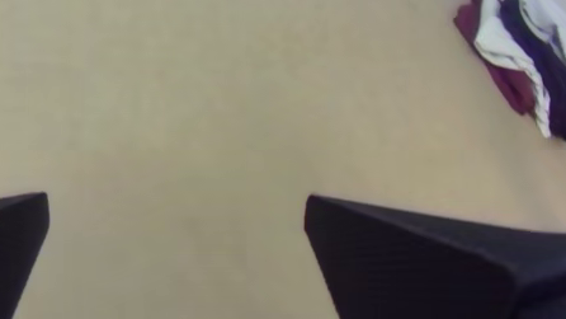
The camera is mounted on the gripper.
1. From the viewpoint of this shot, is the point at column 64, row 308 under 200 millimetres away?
No
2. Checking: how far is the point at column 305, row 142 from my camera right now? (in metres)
~0.443 metres
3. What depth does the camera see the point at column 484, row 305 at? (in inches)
~2.3 inches
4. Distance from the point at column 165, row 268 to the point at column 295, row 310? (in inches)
~4.5 inches
